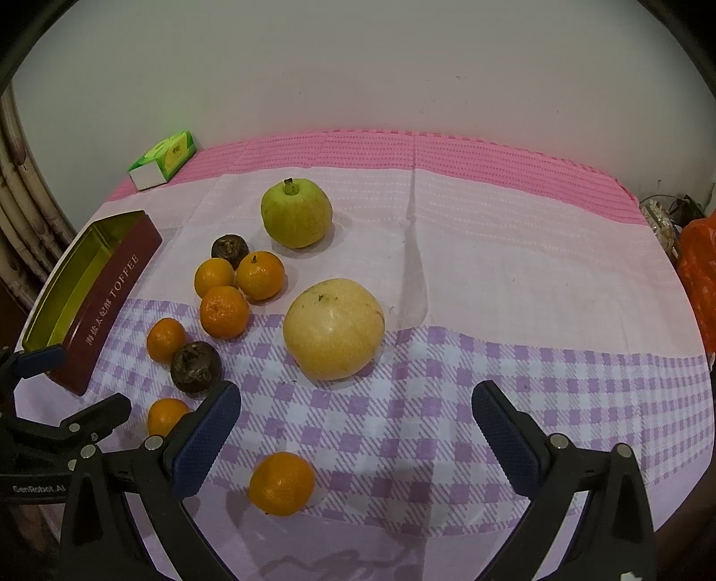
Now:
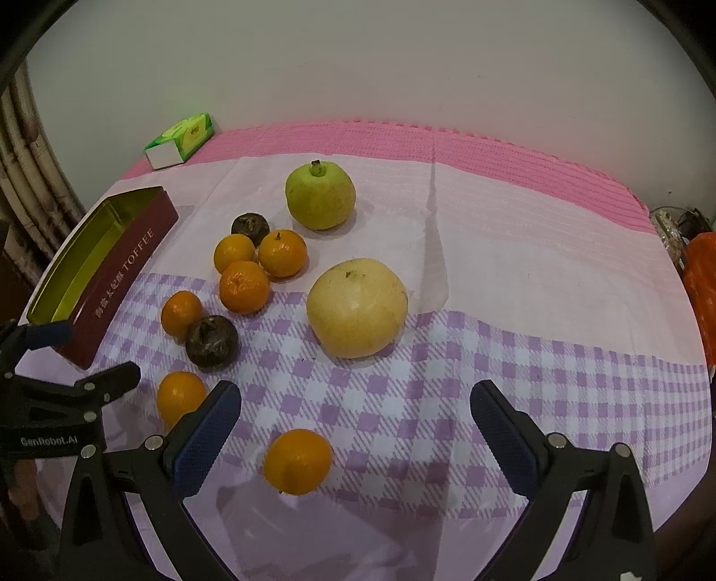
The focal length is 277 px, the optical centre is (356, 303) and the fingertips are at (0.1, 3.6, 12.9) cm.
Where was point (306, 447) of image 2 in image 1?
[287, 471]
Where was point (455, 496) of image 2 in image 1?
[438, 515]
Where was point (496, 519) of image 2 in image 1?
[484, 534]
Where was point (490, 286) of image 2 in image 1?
[473, 295]
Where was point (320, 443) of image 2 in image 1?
[303, 465]
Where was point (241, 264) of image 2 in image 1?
[220, 289]
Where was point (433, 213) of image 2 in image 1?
[412, 223]
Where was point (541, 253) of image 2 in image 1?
[527, 255]
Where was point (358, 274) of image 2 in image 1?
[330, 298]
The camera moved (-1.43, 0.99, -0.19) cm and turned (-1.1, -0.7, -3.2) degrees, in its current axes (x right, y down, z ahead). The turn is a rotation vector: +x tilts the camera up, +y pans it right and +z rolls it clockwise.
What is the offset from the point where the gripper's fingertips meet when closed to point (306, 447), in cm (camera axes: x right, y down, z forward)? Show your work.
In image 1: (287, 471)
Lens distortion: too large to triangulate
Depth ≈ 12.8 cm
Right of the camera ≈ -2.6 cm
Down from the camera ≈ 7.5 cm
Offset = (right, down, depth) - fingertips = (-2.6, 7.5, 12.8) - (0.1, 3.6, 12.9) = (-2.7, 3.9, -0.1) cm
Between the fingers? no
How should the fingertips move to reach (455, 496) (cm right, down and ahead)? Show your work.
In image 1: (438, 515)
Lens distortion: too large to triangulate
Depth ≈ 11.7 cm
Right of the camera ≈ 5.4 cm
Down from the camera ≈ 10.6 cm
Offset = (right, down, depth) - fingertips = (5.4, 10.6, 11.7) - (0.1, 3.6, 12.9) = (5.3, 7.0, -1.2) cm
Between the fingers? no
